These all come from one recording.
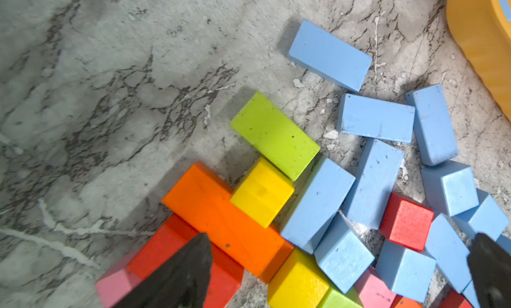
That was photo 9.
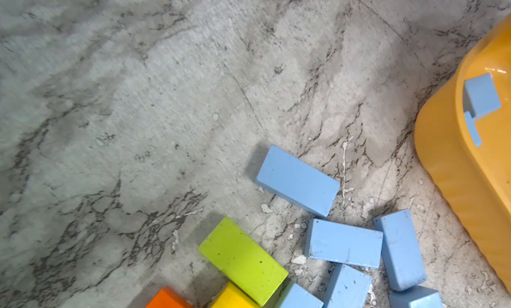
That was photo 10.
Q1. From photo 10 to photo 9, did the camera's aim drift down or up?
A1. down

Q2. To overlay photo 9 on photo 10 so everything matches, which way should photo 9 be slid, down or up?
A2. down

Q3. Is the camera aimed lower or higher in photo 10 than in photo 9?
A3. higher

